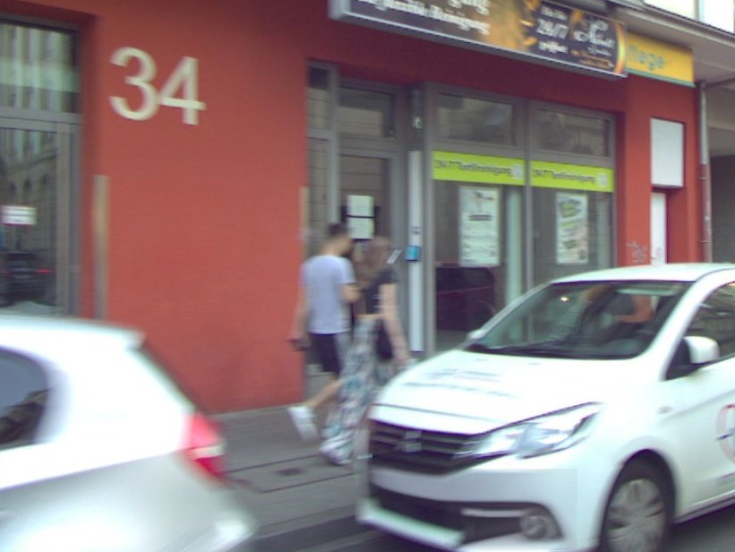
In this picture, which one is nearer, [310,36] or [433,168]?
[310,36]

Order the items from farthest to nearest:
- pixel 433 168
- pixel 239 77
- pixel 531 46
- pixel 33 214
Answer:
pixel 433 168 > pixel 531 46 > pixel 239 77 > pixel 33 214

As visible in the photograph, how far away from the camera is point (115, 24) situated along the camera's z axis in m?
7.31

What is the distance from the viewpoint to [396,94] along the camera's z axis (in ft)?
32.2

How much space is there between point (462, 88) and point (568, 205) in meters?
2.23

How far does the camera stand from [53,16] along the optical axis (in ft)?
24.1

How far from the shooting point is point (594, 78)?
11175 millimetres

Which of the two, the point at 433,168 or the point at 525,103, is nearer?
the point at 433,168

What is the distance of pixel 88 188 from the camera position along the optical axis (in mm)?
7428

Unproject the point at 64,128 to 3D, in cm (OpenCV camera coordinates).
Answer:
(-244, -116, 732)

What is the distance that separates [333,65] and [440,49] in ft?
4.49

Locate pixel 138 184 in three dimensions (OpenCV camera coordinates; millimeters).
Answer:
(-1882, -738, 7439)

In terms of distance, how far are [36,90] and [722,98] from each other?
33.8 ft

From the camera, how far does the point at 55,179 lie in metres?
7.46

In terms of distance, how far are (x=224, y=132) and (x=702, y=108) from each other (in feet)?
26.0

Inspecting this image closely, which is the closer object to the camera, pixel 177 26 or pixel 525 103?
pixel 177 26

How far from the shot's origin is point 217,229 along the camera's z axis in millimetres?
7947

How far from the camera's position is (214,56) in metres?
7.85

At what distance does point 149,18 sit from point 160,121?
837 millimetres

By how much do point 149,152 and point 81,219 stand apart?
76 centimetres

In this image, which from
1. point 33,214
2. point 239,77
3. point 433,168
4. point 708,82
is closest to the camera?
point 33,214

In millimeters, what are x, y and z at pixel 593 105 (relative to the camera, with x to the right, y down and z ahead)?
(2977, -2158, 11451)

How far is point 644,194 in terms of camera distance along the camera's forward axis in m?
11.9
